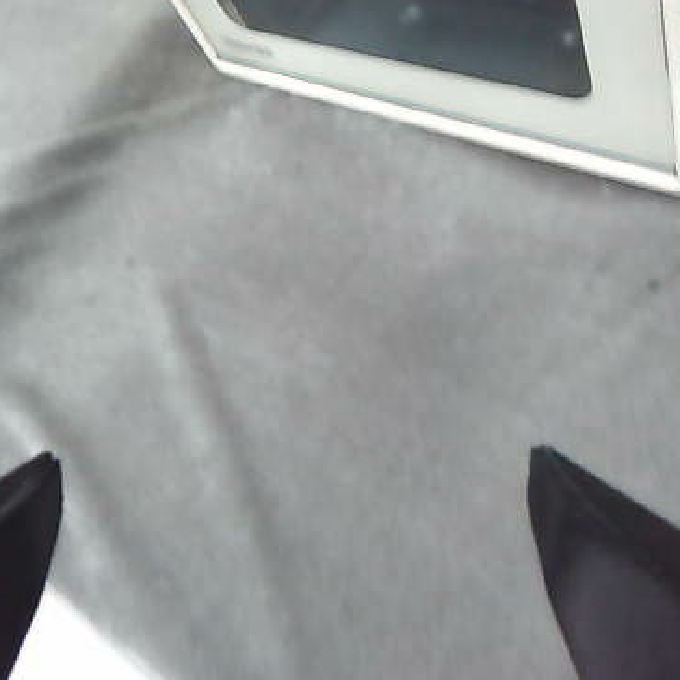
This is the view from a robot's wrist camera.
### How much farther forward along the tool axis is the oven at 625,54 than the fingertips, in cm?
Around 22.4 centimetres to go.

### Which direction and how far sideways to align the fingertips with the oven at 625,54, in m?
About 0.126 metres right, I think.

